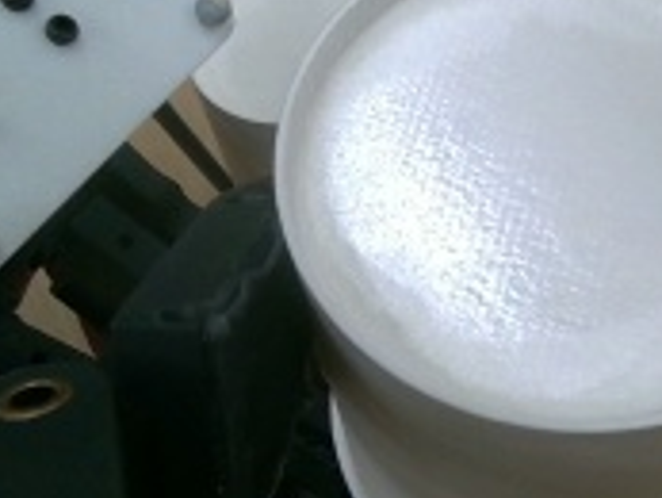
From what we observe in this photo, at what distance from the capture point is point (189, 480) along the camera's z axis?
0.08 meters

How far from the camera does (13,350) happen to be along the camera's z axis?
17.1 centimetres

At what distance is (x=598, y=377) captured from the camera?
0.07m

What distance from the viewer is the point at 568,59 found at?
85mm

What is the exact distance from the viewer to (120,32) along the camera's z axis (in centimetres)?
13.0

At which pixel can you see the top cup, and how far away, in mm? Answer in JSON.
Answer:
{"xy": [575, 231], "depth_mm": 78}

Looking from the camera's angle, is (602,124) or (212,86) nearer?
(602,124)

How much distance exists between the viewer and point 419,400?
75 millimetres

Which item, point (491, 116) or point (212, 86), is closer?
point (491, 116)

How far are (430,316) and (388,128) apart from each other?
2.1 cm

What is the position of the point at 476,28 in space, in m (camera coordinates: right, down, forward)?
(0.016, -0.024, 0.088)

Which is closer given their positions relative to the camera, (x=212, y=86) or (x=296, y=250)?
(x=296, y=250)

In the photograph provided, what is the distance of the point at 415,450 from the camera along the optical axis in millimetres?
85

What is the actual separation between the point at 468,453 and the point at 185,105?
328 mm

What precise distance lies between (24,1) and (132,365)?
70 millimetres

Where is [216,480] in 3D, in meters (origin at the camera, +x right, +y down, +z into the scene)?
(-0.009, 0.020, 0.076)

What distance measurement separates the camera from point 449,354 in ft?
0.25
